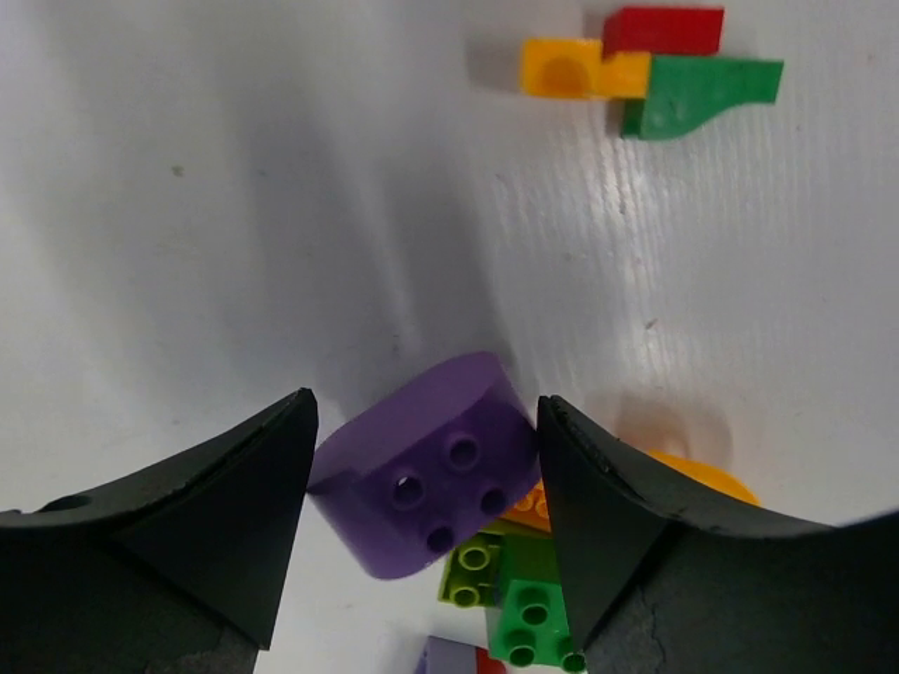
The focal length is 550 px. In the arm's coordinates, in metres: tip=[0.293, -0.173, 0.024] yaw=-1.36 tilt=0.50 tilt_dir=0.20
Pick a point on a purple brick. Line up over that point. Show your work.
Purple brick: at (438, 459)
Spot straight below the gripper: (425, 405)
Gap right in the image ~ 0.004 m
Gap up in the image ~ -0.004 m
Image right, in the arm's axes = (cos(yaw), sin(yaw)) = (cos(-1.36), sin(-1.36)) = (0.209, -0.978)
Image up, in the arm's axes = (-sin(yaw), cos(yaw)) = (0.978, 0.209)
Move = gap right * image right + gap up * image up = 0.004 * (0.209, -0.978) + (-0.004) * (0.978, 0.209) = (-0.003, -0.005) m
New position = tip + move = (0.293, -0.173) + (-0.003, -0.005) = (0.290, -0.178) m
Length of the move = sqrt((-0.003)**2 + (-0.005)**2) = 0.006 m
Lined up to begin with (within 0.02 m)? 0.006 < 0.02, so yes
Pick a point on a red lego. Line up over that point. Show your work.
Red lego: at (684, 31)
Spot straight below the gripper: (425, 405)
Gap right in the image ~ 0.059 m
Gap up in the image ~ 0.092 m
Image right, in the arm's axes = (cos(yaw), sin(yaw)) = (cos(-1.36), sin(-1.36)) = (0.209, -0.978)
Image up, in the arm's axes = (-sin(yaw), cos(yaw)) = (0.978, 0.209)
Move = gap right * image right + gap up * image up = 0.059 * (0.209, -0.978) + 0.092 * (0.978, 0.209) = (0.102, -0.038) m
New position = tip + move = (0.293, -0.173) + (0.102, -0.038) = (0.395, -0.211) m
Length of the move = sqrt(0.102**2 + (-0.038)**2) = 0.109 m
Lined up to begin with (within 0.02 m)? 0.109 >= 0.02, so no
